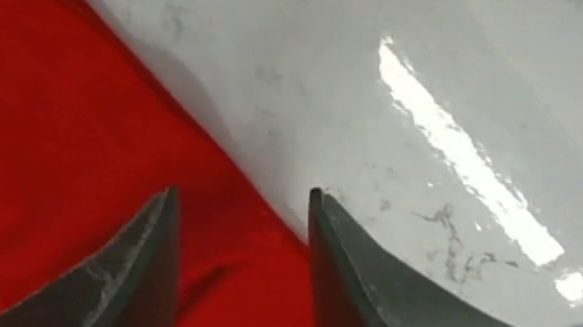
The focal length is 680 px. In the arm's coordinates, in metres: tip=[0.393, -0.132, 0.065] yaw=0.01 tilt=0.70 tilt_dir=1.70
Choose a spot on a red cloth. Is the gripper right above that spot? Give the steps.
Red cloth: at (16, 134)
Spot straight below the gripper: (260, 157)
Offset right in the picture ≈ -0.070 m
Offset up in the picture ≈ 0.007 m
Picture right, in the arm's axes = (cos(yaw), sin(yaw)) = (cos(0.01), sin(0.01)) = (1.000, 0.010)
Picture up, in the arm's axes = (-sin(yaw), cos(yaw)) = (-0.010, 1.000)
Move = offset right · picture right + offset up · picture up = -0.070 · (1.000, 0.010) + 0.007 · (-0.010, 1.000) = (-0.070, 0.006) m
Target = tip + move = (0.393, -0.132) + (-0.070, 0.006) = (0.323, -0.126) m
Length of the move = √((-0.070)² + 0.006²) = 0.070 m
Lined up (within 0.02 m)? 0.070 ≥ 0.02, so no
